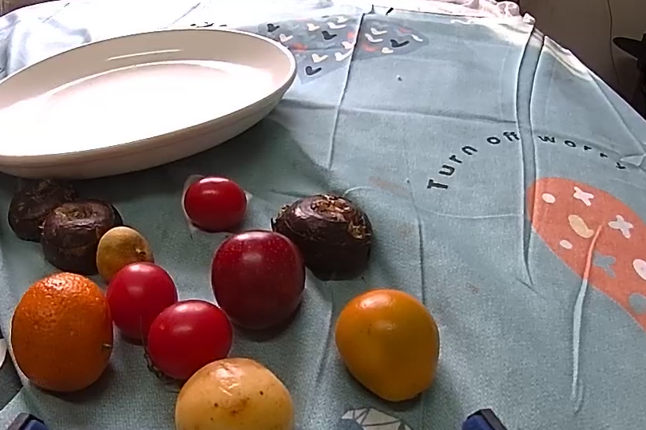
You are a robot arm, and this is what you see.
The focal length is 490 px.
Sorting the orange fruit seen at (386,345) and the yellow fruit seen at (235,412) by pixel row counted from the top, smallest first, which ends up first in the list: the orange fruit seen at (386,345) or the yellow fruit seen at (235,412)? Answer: the orange fruit
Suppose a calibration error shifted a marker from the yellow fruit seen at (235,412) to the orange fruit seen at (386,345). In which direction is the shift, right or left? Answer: right
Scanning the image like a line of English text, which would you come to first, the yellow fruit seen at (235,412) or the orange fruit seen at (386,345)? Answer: the yellow fruit
